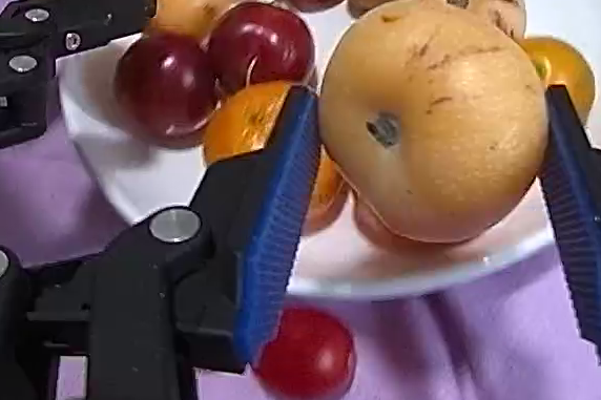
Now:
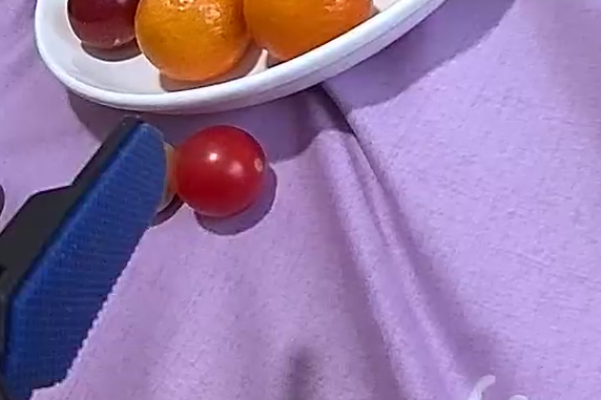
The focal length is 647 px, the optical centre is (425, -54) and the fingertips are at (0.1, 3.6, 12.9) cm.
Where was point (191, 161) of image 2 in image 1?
[282, 344]
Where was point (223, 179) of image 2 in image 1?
[310, 368]
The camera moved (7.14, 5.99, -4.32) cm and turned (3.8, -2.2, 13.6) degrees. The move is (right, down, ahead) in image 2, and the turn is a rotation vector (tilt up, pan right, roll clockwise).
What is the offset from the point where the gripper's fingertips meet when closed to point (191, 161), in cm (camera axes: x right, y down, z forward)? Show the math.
Same point in image 1: (282, 344)
Lens distortion: too large to triangulate
Depth by eye ≈ 19.2 cm
Right of the camera ≈ -7.6 cm
Down from the camera ≈ 7.0 cm
Offset = (right, down, depth) - fingertips = (-7.6, 7.0, 19.2) - (0.1, 3.6, 12.9) = (-7.7, 3.4, 6.3) cm
Between the fingers? no
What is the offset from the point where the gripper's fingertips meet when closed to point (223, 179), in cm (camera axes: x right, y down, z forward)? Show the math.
Same point in image 1: (310, 368)
Lens distortion: too large to triangulate
Depth by eye ≈ 18.9 cm
Right of the camera ≈ -6.4 cm
Down from the camera ≈ 7.4 cm
Offset = (right, down, depth) - fingertips = (-6.4, 7.4, 18.9) - (0.1, 3.6, 12.9) = (-6.5, 3.8, 6.0) cm
Between the fingers? no
